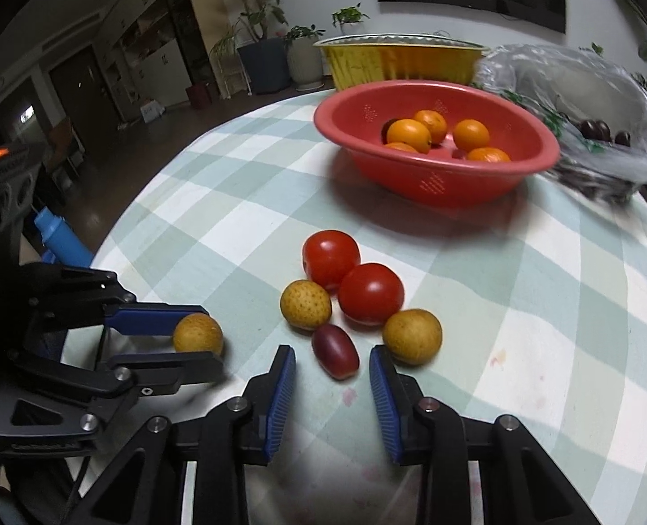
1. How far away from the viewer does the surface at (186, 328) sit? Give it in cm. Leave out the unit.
11.8
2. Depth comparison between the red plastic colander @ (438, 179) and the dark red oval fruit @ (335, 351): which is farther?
red plastic colander
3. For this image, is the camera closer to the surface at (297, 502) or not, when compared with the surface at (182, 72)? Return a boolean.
true
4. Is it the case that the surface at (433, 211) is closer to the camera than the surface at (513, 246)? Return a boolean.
false
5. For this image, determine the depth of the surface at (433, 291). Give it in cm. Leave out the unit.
14.3
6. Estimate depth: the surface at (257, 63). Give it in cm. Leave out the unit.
183.6
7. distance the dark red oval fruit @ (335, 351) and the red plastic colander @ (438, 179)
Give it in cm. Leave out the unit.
11.3
